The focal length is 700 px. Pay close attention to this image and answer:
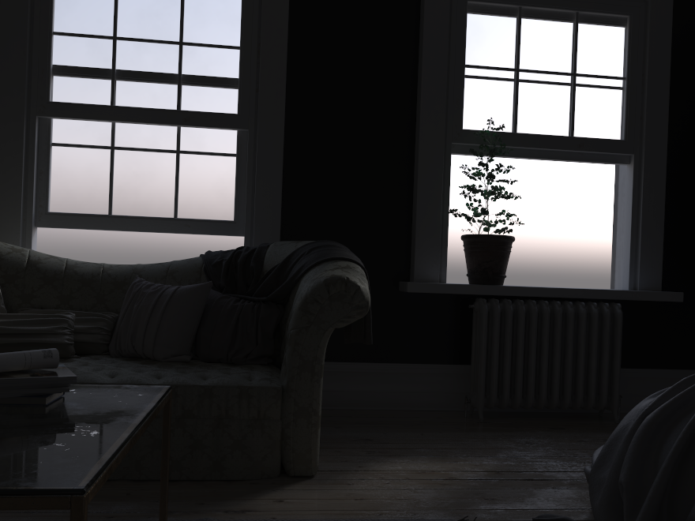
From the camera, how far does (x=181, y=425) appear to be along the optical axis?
3171 millimetres

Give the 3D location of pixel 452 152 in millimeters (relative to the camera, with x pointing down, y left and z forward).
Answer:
(-765, -744, 4977)

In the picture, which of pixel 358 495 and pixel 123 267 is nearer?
pixel 358 495

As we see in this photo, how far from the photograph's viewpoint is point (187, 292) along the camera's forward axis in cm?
380

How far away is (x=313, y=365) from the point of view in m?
3.22

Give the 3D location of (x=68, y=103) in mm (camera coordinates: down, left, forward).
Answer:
(-1030, 1826, 4647)

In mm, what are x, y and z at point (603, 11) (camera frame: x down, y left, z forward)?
(-1799, -1852, 5068)

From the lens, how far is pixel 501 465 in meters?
3.55

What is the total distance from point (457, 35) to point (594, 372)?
252cm

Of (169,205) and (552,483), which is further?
(169,205)

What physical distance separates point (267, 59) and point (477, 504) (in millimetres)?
3202

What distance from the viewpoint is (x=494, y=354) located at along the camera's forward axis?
466 centimetres

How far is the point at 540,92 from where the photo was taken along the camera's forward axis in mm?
5030

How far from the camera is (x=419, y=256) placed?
4.86 metres

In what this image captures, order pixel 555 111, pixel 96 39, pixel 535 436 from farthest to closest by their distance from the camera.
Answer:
1. pixel 555 111
2. pixel 96 39
3. pixel 535 436

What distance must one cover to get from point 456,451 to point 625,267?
219 centimetres

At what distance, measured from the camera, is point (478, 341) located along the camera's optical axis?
4744 millimetres

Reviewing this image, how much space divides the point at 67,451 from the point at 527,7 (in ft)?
15.1

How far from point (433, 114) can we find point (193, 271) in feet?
6.53

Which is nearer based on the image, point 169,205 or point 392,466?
point 392,466

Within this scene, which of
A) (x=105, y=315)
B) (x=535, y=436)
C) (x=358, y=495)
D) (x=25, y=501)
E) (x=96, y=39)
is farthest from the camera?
(x=96, y=39)

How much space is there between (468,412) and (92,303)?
2625 millimetres

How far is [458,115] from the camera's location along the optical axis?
4934mm
